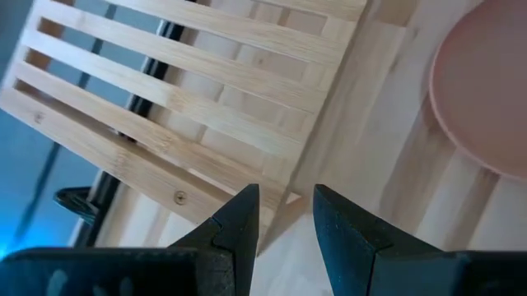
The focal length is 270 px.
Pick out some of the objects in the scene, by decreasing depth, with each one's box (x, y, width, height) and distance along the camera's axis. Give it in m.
- pink plate: [431, 0, 96, 180]; 0.263 m
- wooden slatted rack: [0, 0, 366, 234]; 0.158 m

